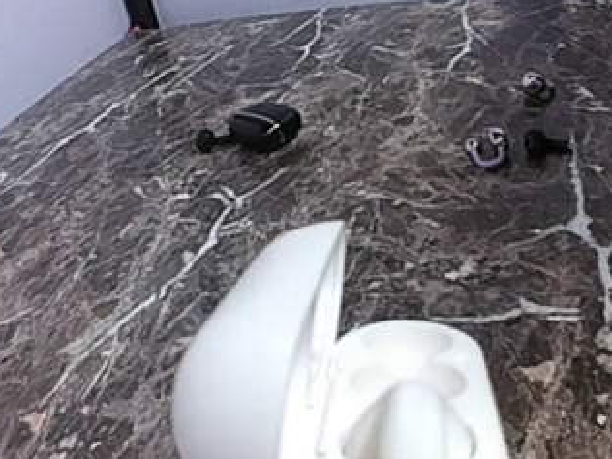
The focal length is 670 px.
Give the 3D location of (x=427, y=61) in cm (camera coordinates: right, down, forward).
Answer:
(10.4, -14.6, 55.6)

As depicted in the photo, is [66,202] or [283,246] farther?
[66,202]

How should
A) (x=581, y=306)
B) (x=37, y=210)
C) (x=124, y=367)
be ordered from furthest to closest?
(x=37, y=210)
(x=124, y=367)
(x=581, y=306)

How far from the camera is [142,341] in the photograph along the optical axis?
34.7 centimetres

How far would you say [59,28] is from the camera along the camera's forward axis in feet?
2.61

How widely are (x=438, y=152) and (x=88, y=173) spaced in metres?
0.29

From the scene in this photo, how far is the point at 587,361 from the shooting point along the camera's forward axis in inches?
10.33

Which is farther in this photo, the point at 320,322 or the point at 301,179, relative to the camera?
the point at 301,179

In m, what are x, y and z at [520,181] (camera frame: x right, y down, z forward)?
(0.127, -0.028, 0.382)

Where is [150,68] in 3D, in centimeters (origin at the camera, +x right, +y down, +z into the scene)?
(-17.8, -17.6, 71.9)

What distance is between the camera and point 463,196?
0.38 metres

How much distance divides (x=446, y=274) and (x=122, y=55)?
60.2 cm

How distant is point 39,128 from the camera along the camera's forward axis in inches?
25.53

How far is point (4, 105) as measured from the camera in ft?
2.37

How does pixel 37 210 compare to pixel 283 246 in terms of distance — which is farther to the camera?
pixel 37 210

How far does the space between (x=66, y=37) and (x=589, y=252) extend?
2.371 feet

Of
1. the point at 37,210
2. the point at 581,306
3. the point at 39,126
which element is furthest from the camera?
the point at 39,126

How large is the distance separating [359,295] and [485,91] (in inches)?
8.98

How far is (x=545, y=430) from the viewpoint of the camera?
0.24 m

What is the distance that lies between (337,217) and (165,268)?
109 mm

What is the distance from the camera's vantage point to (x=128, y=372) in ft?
1.08

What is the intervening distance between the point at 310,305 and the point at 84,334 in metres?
0.31

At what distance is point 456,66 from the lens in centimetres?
53.2
